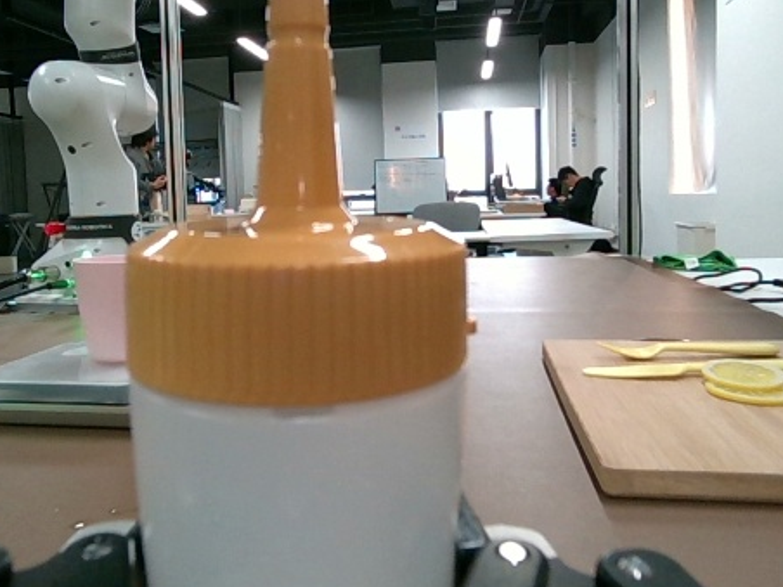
<question>find the forward offset of the cup at pixel (99, 276) from the fingertips along the approach axis
Tell me briefly.</question>
<answer>Something like 14.4 inches.</answer>
<question>Looking at this frame, should the TCP go left to align with the cup at pixel (99, 276)? Yes or no?</question>
<answer>Yes.</answer>
<question>How far apart are the jaw tips and the bottle at pixel (300, 336)? Answer in a sentence.</question>
<answer>Distance is 3.7 inches.</answer>
